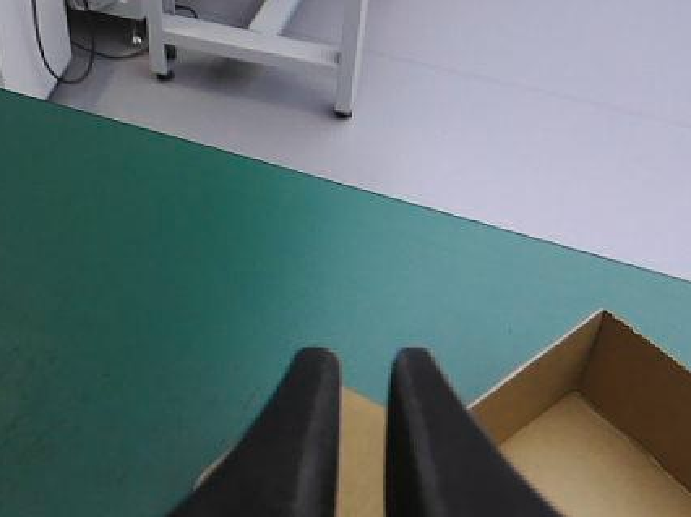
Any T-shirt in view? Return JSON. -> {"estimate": false}
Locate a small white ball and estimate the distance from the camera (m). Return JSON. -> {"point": null, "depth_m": null}
